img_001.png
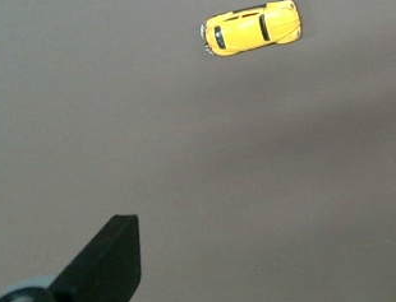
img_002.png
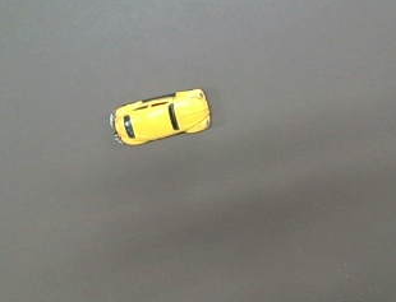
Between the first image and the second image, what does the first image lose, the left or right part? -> Right
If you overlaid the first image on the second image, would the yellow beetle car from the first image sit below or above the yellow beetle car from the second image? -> Above
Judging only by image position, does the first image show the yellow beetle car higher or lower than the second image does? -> Higher
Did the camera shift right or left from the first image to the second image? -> Right
